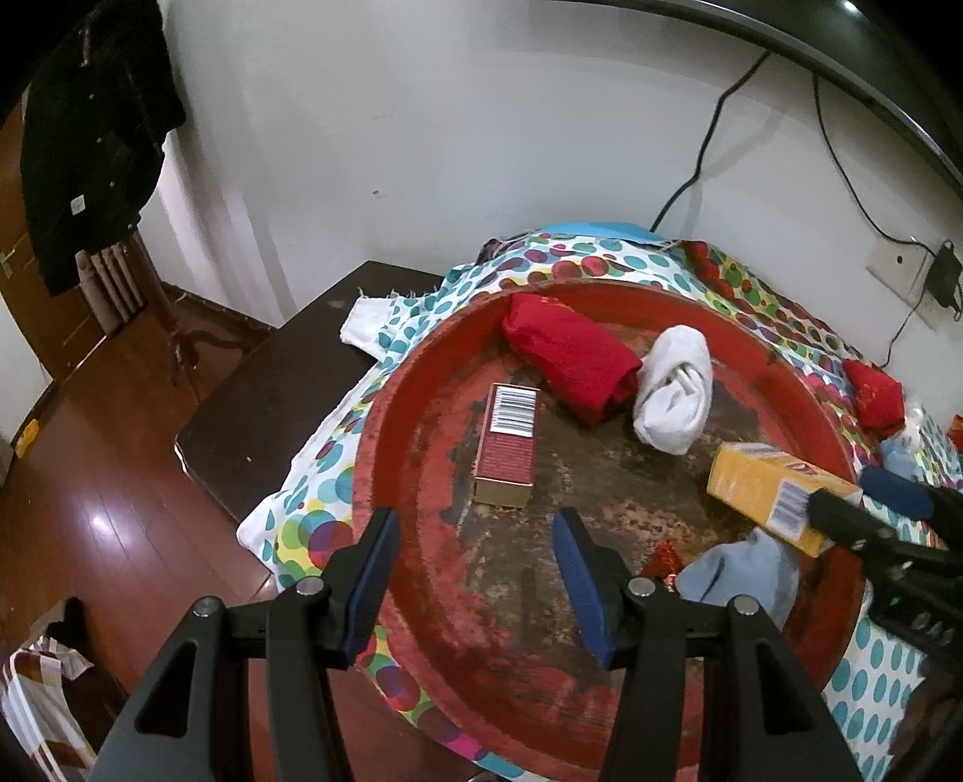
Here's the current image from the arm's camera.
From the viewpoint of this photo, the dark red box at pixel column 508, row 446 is 18.4 cm away.
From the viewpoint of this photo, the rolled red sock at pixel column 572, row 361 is 20.6 cm away.
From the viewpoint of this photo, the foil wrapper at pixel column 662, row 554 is 15.8 cm away.
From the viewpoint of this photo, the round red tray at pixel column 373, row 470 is 16.5 cm away.
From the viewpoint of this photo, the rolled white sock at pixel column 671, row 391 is 18.0 cm away.
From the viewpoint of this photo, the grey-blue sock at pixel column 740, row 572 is 12.3 cm away.
